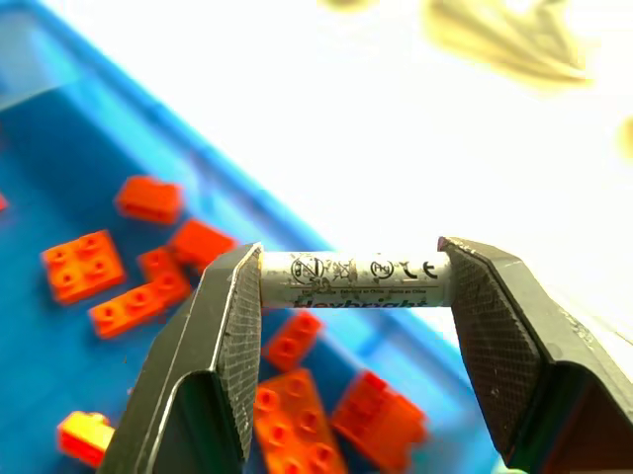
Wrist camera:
How much distance separates the camera from the spot at pixel (x=392, y=432)? I need it in cm. -> 16 cm
Can you tell how far the battery at (x=351, y=280) is from the camera? I need it in cm. -> 9 cm
Find the distance between the spot at pixel (x=293, y=256) and the camera. I need it in cm. -> 10 cm
I'd like to know the distance between the spot at pixel (x=35, y=342) and the spot at pixel (x=293, y=256). I need it in cm. -> 16 cm
The spot at pixel (x=289, y=377) or the spot at pixel (x=312, y=26): which one is farther away from the camera? -> The spot at pixel (x=312, y=26)
Who's farther from the camera here, the spot at pixel (x=45, y=345) or the spot at pixel (x=501, y=65)? -> The spot at pixel (x=501, y=65)
What distance separates the spot at pixel (x=35, y=342) from the camera? I need it in cm. -> 18 cm
